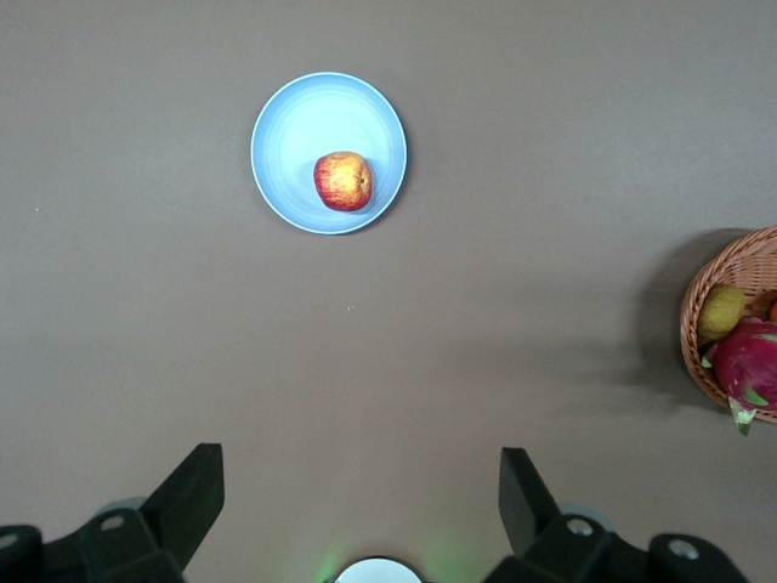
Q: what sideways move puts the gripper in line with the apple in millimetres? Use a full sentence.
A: The side-to-side move that centers the gripper on the apple is 50 mm to the left.
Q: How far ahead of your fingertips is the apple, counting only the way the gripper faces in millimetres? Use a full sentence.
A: The forward distance from the fingertips along the gripper's axis to the apple is 405 mm.
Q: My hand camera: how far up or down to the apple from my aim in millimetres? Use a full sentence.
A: The tool-frame vertical offset from the gripper line to the apple comes out to 173 mm up.
